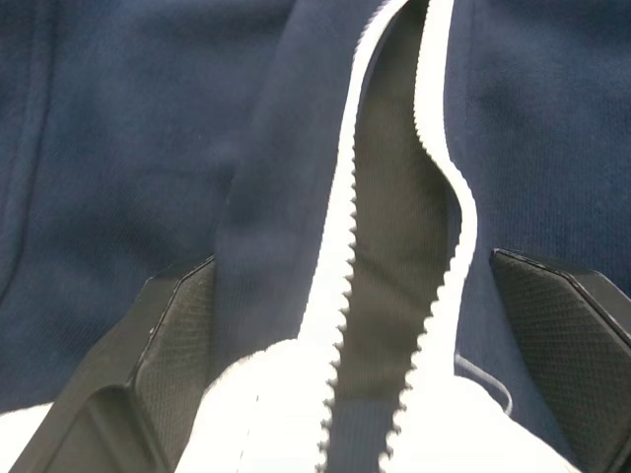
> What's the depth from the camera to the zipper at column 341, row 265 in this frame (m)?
I'd say 0.087 m.
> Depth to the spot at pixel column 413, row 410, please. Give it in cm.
The spot at pixel column 413, row 410 sits about 7.0 cm away.
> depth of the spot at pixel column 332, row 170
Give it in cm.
9.7 cm.
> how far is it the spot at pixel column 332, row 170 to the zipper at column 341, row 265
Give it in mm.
Roughly 25 mm in a straight line.
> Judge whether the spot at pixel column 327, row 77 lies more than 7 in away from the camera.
nope
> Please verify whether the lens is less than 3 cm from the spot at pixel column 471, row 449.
nope
